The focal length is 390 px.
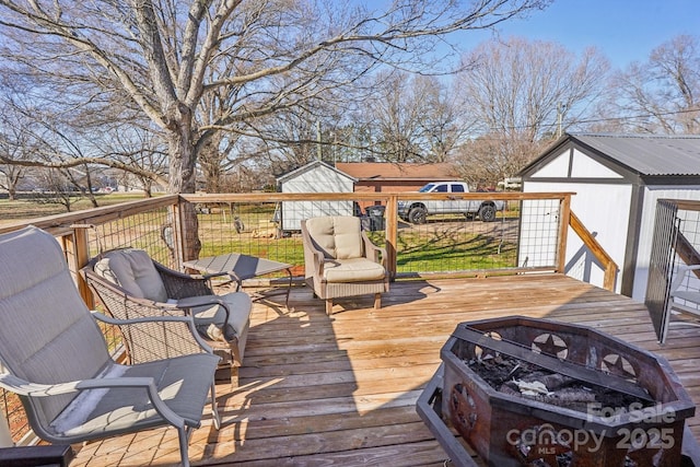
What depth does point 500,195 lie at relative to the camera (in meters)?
4.53

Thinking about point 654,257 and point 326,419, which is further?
point 654,257

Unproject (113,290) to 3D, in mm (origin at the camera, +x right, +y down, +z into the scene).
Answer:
(-1233, 296, 2031)

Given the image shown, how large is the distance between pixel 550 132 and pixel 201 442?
20.1m

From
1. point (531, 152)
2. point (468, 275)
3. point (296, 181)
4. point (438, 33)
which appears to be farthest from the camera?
point (531, 152)

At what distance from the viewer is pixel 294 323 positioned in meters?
3.37

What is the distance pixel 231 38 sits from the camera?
6.78 metres

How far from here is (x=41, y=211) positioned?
25.8ft

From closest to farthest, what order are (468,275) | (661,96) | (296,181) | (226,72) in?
(468,275) < (226,72) < (296,181) < (661,96)

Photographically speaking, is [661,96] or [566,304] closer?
[566,304]

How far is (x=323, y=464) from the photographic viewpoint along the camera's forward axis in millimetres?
1718

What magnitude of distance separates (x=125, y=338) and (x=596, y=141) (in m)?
7.65

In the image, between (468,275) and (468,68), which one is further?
(468,68)

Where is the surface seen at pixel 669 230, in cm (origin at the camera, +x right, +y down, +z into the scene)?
(258, -3, 315)

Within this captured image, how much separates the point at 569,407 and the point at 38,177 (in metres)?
8.99

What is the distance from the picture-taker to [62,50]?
5.68 m

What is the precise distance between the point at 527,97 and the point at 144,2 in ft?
58.3

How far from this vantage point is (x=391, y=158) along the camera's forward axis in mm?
8422

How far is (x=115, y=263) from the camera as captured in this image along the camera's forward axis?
2285mm

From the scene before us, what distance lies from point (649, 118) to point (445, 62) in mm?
19063

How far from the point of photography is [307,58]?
20.8ft

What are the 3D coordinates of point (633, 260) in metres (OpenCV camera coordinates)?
(4.24, 0.41, 5.83)

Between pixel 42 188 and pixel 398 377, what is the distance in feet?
27.3
